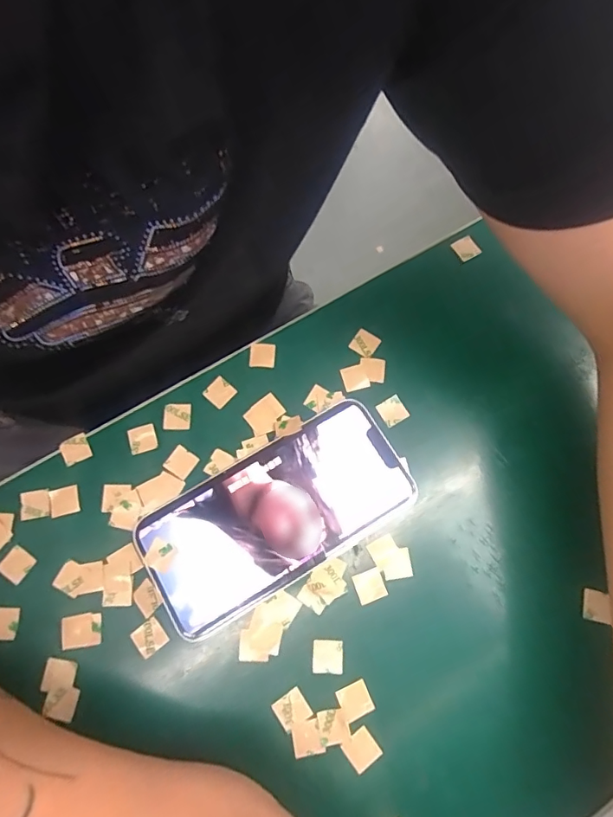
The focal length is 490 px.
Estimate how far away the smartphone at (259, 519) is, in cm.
26.6
